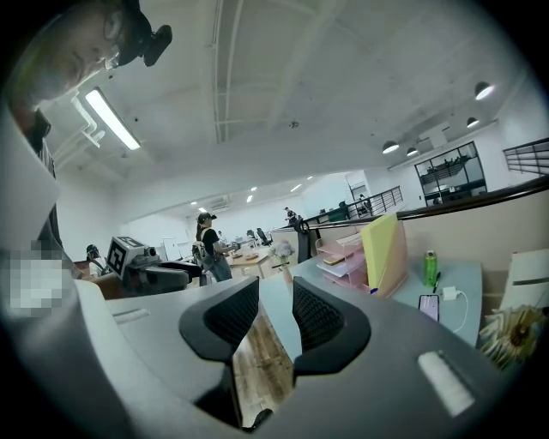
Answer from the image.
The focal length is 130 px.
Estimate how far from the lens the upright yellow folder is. 41 centimetres
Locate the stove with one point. No stove in this image
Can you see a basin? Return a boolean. False
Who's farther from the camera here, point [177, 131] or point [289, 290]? Point [177, 131]
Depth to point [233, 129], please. 270 centimetres
